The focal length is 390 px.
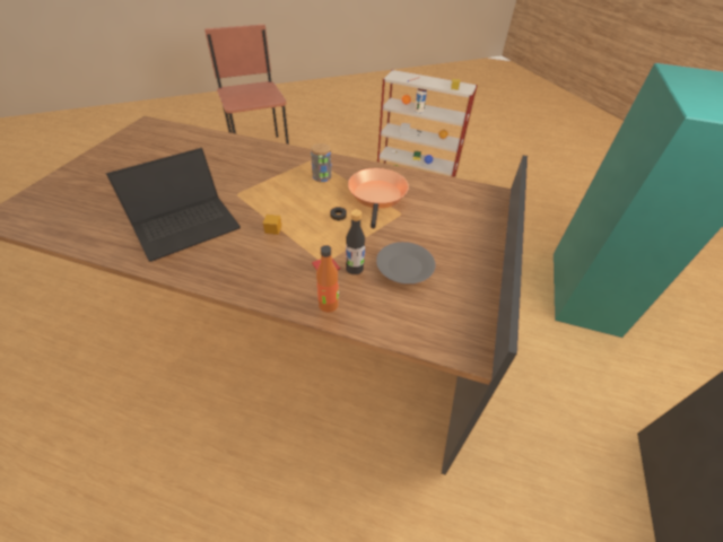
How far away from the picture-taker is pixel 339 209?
148.6cm

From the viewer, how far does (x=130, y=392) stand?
1.753 m

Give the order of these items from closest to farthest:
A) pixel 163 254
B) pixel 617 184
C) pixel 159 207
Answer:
pixel 163 254
pixel 159 207
pixel 617 184

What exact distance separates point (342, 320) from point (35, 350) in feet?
5.559

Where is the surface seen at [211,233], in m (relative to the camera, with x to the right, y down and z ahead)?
(-0.526, -0.133, 1.379)

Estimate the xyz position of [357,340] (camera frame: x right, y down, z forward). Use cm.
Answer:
(-1.1, 19.6, 110.5)

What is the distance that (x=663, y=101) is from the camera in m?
1.488

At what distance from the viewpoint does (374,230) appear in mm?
1434

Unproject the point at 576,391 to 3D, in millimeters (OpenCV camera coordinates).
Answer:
(1002, 560, 1827)

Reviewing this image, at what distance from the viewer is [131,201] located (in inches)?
53.44

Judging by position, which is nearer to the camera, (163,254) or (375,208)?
(163,254)

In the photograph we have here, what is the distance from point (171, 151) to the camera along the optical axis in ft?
5.806

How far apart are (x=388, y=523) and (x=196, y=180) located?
144.5 centimetres

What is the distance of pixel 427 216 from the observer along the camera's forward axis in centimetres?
150.5

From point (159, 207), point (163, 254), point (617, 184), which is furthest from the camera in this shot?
point (617, 184)

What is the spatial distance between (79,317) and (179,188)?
112.9cm

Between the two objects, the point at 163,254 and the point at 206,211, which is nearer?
the point at 163,254

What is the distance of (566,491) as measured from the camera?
60.20 inches

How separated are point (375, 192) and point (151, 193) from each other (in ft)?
2.706

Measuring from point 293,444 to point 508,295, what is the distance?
42.75 inches

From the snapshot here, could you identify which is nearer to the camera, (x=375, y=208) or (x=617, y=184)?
(x=375, y=208)

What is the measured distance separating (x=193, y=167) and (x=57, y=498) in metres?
1.328

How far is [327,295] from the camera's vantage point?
43.73 inches
